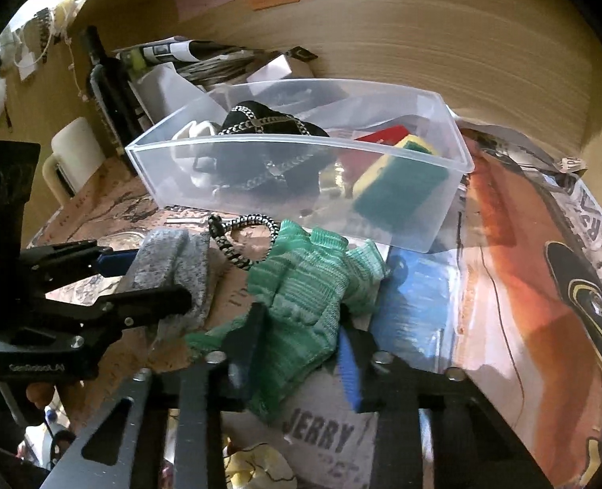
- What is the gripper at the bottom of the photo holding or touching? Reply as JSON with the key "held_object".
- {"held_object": "green knitted fabric item"}
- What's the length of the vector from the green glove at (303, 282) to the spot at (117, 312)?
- approx. 9.1 centimeters
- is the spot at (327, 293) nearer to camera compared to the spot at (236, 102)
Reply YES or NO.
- YES
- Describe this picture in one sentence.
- Black robot grippers reach toward a green knitted item and a grey piece of fabric on a cluttered table, with a clear plastic bin of assorted items behind them.
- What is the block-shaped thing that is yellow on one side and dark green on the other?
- a scrubbing sponge
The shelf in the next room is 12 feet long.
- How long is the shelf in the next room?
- The shelf in the next room is 12 feet long.
